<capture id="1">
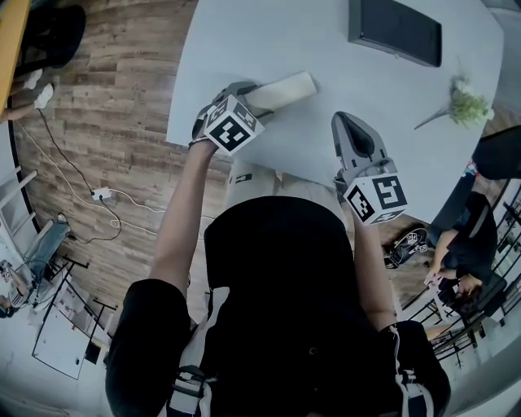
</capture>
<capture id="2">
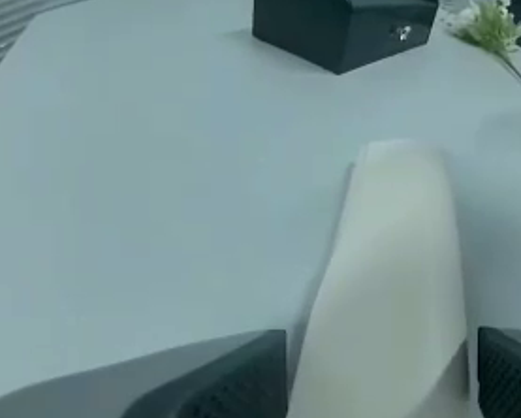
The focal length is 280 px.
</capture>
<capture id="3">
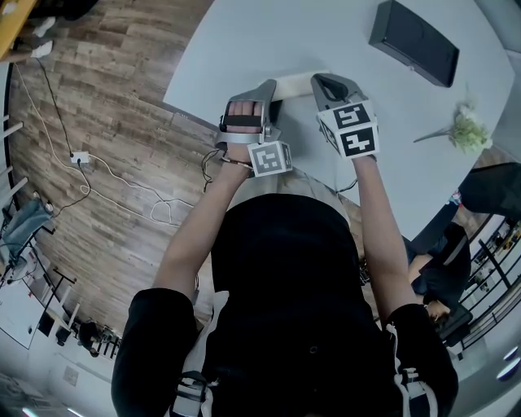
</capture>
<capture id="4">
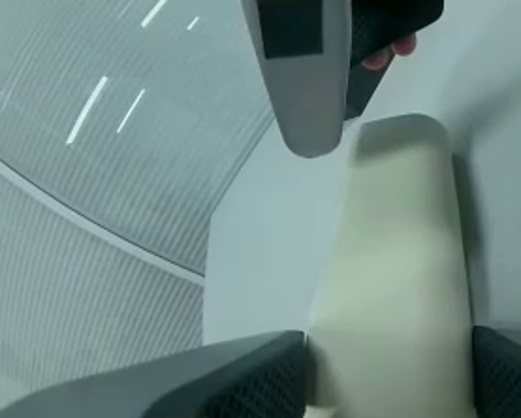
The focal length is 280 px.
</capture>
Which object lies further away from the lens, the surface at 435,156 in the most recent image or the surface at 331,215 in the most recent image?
The surface at 331,215 in the most recent image

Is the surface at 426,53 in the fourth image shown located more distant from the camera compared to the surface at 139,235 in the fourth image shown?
No

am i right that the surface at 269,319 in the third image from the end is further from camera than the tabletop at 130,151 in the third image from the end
No

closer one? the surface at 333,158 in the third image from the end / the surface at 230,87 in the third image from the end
The surface at 333,158 in the third image from the end

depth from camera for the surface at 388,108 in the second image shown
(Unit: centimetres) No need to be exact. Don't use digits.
Twenty-four centimetres

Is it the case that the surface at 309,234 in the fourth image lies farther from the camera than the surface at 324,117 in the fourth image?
Yes

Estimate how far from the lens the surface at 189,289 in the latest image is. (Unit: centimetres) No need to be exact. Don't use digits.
One hundred five centimetres

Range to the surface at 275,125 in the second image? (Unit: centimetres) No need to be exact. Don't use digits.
Twenty-three centimetres

